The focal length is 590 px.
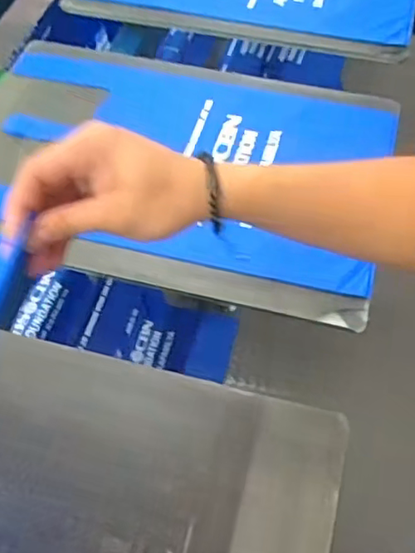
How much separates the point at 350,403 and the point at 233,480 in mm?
433

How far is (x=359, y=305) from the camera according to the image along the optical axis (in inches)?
27.51

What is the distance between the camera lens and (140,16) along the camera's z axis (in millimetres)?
1035

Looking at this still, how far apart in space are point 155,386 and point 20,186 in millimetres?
352

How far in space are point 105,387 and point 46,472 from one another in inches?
4.03

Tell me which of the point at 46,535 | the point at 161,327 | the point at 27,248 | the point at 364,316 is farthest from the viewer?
the point at 161,327

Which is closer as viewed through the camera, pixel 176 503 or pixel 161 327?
pixel 176 503

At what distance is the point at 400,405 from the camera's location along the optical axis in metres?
0.959

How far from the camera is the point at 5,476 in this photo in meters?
0.613

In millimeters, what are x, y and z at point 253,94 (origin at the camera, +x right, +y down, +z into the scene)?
(73, -282, 907)

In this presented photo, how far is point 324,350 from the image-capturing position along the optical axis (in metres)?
0.952

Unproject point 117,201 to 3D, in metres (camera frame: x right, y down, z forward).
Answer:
(-0.053, -0.045, 0.357)

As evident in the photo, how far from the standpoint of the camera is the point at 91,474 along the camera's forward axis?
61.9cm

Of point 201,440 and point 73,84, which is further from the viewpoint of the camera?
point 73,84

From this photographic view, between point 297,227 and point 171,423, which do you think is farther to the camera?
point 171,423

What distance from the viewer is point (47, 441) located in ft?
2.081

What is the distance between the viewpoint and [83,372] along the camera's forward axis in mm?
663

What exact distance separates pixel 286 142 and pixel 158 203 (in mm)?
632

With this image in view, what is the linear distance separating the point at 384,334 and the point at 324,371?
0.377 ft

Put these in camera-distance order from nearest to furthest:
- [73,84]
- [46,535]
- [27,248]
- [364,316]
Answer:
1. [27,248]
2. [46,535]
3. [364,316]
4. [73,84]

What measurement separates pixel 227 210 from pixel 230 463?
1.020ft

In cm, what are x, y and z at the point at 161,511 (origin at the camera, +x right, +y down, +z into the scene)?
(-4.4, 23.0, 58.5)

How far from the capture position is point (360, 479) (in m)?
0.974
